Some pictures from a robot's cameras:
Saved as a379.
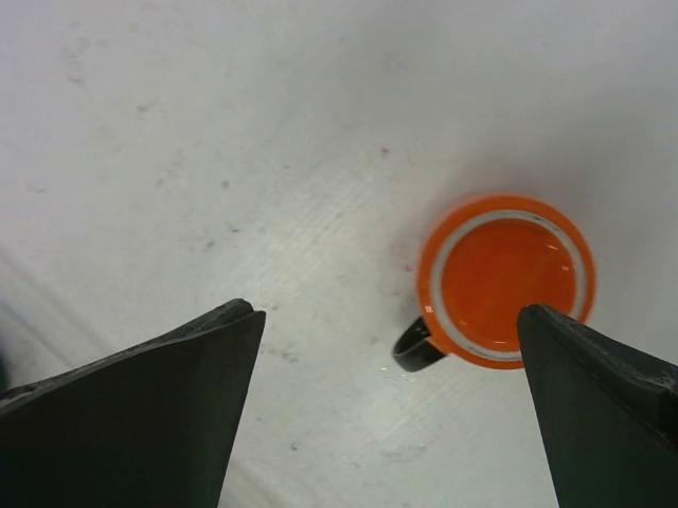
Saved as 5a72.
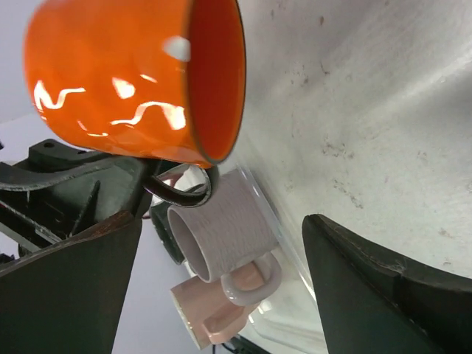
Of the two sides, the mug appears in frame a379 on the right.
